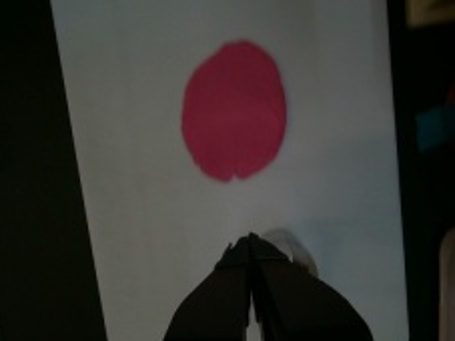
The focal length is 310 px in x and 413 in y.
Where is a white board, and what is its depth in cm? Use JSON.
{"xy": [131, 35], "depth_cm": 25.5}
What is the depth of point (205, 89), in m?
0.26
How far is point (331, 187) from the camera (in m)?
0.27
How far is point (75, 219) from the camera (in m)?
0.27
